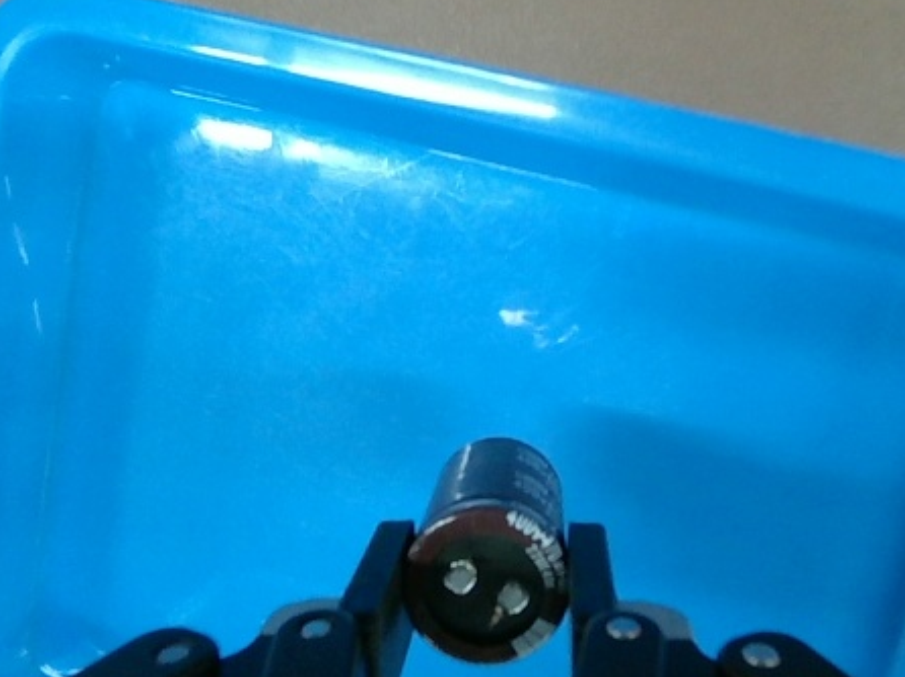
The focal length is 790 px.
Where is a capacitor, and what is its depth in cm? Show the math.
Location: (483, 560)
Endpoints: (410, 550), (563, 550)
Span in the image = 563 − 410 = 153 px
Actual span ≈ 2.7 cm
Depth = focal length × actual span / span in the image = 790 × 2.7 / 153 = 13.9 cm
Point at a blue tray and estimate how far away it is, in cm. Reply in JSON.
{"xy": [262, 266], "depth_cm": 24.9}
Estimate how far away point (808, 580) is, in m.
0.236
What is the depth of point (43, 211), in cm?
24.6
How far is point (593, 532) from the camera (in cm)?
15.7
